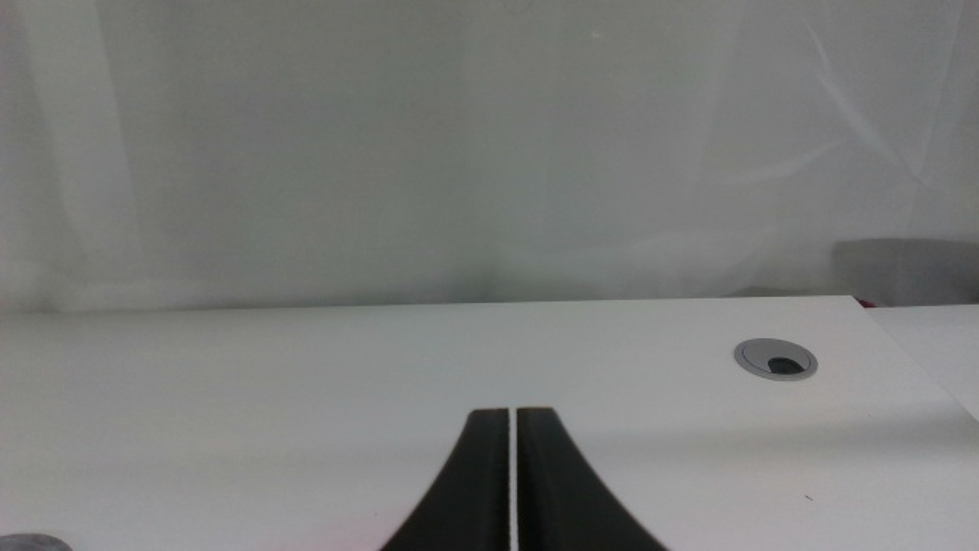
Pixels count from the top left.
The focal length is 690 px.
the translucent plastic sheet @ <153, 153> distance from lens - 0.543 metres
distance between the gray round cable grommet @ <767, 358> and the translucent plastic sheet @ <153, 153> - 0.500 metres
